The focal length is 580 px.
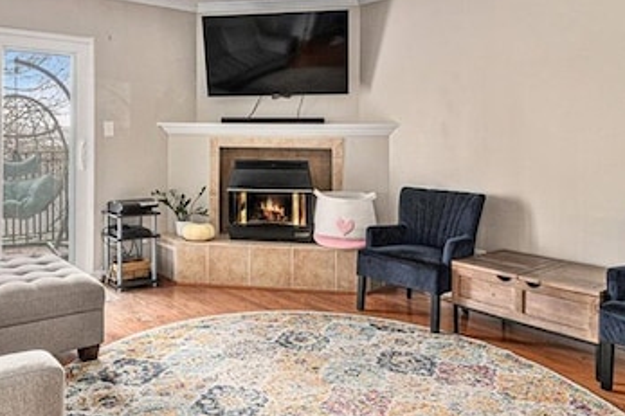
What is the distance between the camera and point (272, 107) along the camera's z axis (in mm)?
5294

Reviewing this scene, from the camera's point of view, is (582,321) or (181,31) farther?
(181,31)

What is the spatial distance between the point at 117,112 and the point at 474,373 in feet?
11.1

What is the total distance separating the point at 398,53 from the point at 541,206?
1697mm

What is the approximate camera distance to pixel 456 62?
15.0 ft

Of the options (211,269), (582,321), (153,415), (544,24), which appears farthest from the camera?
(211,269)

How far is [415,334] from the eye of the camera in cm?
386

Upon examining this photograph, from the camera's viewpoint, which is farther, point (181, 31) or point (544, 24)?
point (181, 31)

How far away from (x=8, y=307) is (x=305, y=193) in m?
2.79

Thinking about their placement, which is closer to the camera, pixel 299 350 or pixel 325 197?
pixel 299 350

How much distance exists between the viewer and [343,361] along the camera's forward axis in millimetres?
3348

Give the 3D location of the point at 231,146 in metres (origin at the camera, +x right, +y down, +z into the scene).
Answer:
(-0.74, -0.55, 5.11)

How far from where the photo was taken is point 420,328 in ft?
13.0

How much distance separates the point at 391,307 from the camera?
4.48 meters

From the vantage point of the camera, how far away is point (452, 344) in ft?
12.1

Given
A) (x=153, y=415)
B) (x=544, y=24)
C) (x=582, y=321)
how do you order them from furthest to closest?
(x=544, y=24), (x=582, y=321), (x=153, y=415)

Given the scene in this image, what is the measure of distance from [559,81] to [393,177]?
60.7 inches

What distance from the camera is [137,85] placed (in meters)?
4.89

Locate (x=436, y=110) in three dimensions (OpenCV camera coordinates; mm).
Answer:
(975, -792, 4728)

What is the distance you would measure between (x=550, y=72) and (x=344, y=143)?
1.68 metres

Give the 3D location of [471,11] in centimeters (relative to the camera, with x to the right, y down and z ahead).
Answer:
(118, -149, 442)

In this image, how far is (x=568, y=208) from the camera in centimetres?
406

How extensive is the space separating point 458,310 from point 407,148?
151 centimetres
